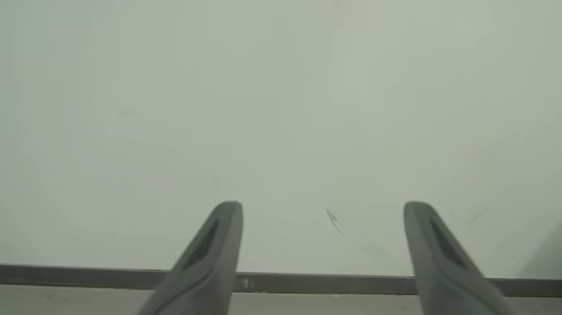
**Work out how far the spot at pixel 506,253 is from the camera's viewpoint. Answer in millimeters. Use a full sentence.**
In camera coordinates, the spot at pixel 506,253 has a depth of 713 millimeters.

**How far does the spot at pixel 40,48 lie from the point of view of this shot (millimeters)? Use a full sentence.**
Seen from the camera, the spot at pixel 40,48 lies at a depth of 586 millimeters.

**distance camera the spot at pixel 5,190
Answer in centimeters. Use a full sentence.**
The spot at pixel 5,190 lies at roughly 70.6 centimeters from the camera.

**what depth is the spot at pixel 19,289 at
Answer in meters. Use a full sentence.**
From the lens, the spot at pixel 19,289 is about 0.739 meters away.

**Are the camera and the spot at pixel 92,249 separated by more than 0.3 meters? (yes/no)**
Yes.

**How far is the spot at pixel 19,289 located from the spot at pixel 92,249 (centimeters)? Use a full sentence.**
distance from the spot at pixel 19,289 to the spot at pixel 92,249 is roughly 13.1 centimeters

